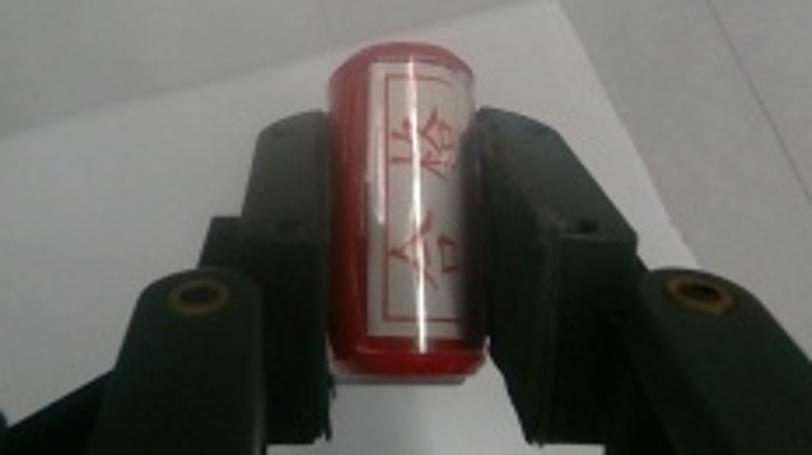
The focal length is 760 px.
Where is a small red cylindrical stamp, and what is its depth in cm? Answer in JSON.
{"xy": [404, 334], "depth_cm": 8.5}
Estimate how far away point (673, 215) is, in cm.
16.8
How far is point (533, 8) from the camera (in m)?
0.186
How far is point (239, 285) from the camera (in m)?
0.072
